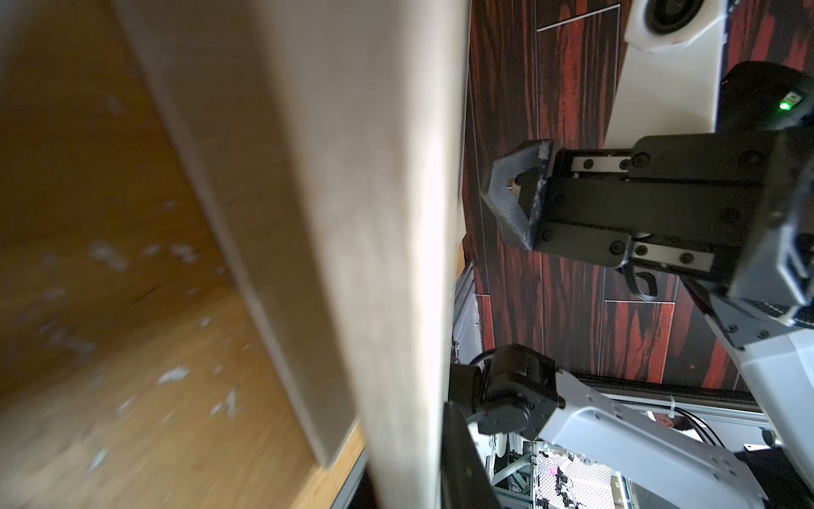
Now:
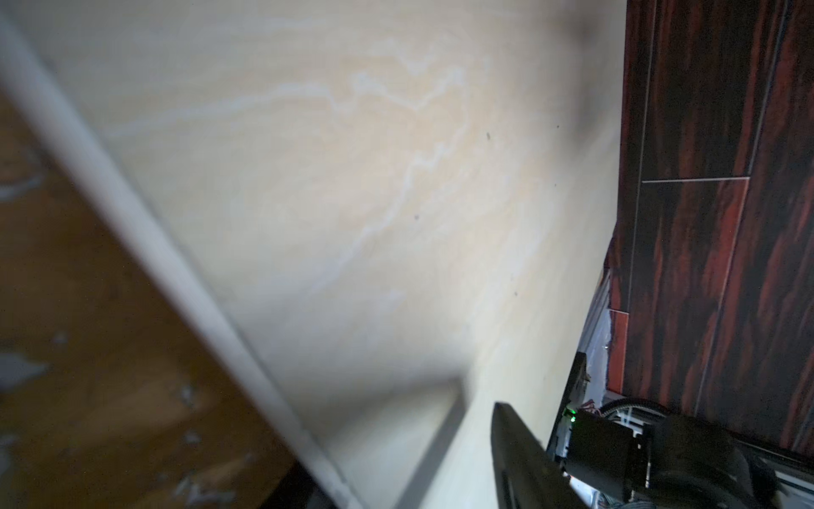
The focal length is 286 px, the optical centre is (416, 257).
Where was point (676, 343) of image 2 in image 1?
[523, 313]
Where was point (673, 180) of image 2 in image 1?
hidden
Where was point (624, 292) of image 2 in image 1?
[484, 279]
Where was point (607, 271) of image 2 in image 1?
[469, 263]
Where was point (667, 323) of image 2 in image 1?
[514, 298]
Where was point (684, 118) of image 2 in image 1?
[498, 141]
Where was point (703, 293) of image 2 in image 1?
[532, 270]
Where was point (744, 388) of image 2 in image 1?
[568, 337]
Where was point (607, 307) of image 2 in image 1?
[473, 292]
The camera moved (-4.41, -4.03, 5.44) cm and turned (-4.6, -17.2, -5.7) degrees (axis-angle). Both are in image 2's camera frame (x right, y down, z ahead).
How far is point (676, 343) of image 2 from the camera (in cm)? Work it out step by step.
Same point in image 1: (523, 313)
Lens distortion: small
Without the rotation = (523, 313) rotated by (4.6, 17.2, 5.7) degrees = (628, 314)
Shift in x = 628 − 676 = -48 px
Pixels from centre = 628 − 416 = 212 px
Depth = (focal length × move right − pixels from centre × move ahead) ÷ shift = (286 × (-4.41) − 212 × 5.44) ÷ (-48) = (-1261.26 − 1153.28) ÷ (-48) = -2414.54 ÷ (-48) = 50.3 cm
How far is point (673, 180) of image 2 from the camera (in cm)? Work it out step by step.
Same point in image 1: hidden, so can't triangulate
Depth ≈ 41.8 cm
